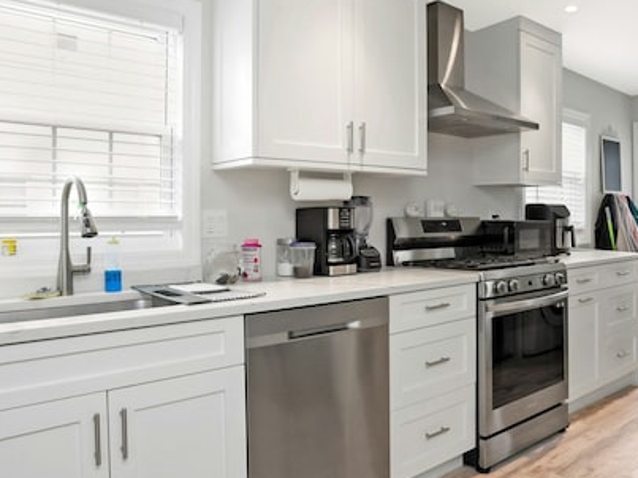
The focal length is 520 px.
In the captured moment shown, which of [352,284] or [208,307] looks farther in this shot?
[352,284]

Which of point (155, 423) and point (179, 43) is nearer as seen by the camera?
point (155, 423)

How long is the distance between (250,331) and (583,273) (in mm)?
2350

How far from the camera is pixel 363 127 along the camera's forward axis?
8.28 feet

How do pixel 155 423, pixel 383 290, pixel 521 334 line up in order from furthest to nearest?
pixel 521 334 > pixel 383 290 > pixel 155 423

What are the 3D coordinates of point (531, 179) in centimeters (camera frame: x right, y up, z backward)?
(150, 42, -354)

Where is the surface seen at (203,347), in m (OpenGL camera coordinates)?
(-0.37, -0.35, -1.71)

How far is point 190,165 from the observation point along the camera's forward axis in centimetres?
238

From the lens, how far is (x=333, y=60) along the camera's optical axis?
2.41 meters

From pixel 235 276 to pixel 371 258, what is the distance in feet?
2.53

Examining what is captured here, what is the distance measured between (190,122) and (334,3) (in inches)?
33.8

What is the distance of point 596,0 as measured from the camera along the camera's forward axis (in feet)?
10.0

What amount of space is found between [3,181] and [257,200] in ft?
3.33

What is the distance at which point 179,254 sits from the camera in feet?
7.74

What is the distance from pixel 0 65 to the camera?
2033mm

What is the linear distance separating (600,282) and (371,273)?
68.0 inches

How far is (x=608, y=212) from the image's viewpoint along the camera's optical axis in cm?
470

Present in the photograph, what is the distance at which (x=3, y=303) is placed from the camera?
6.27ft

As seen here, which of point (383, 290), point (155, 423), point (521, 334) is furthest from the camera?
point (521, 334)

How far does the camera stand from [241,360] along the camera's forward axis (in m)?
1.78

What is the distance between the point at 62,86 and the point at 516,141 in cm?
271

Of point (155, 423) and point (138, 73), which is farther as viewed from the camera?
point (138, 73)

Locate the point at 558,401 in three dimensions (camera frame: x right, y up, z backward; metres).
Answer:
(1.38, -0.93, -2.86)
